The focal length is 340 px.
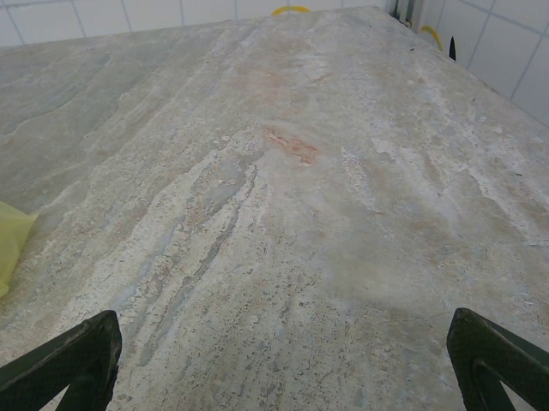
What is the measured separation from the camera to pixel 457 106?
0.262 m

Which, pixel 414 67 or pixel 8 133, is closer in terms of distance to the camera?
pixel 8 133

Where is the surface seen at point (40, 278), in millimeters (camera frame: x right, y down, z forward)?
(-118, 36, 166)

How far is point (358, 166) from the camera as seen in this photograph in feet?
0.707

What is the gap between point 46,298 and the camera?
0.518 ft

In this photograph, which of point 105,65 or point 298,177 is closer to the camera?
point 298,177

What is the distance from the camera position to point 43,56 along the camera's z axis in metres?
0.382

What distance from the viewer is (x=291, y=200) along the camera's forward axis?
0.645 feet

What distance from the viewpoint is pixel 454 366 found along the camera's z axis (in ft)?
0.300

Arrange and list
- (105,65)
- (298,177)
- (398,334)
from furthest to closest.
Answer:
(105,65)
(298,177)
(398,334)

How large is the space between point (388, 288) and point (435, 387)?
1.69 inches

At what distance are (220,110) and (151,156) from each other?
0.236 feet

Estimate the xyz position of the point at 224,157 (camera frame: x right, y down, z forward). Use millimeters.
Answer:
(-36, -33, 229)

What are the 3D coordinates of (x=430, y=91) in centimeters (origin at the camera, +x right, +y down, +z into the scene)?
(12.9, -9.7, 28.1)

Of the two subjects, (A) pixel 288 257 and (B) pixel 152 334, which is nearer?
(B) pixel 152 334

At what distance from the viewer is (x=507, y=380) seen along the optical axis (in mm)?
71

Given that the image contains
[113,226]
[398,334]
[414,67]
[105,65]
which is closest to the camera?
[398,334]

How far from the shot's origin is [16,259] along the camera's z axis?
0.173 m

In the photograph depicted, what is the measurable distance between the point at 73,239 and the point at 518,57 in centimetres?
41.5

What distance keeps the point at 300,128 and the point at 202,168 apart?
8.0cm

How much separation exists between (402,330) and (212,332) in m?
0.080

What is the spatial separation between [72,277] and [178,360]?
0.074 m

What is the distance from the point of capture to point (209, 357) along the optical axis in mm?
135
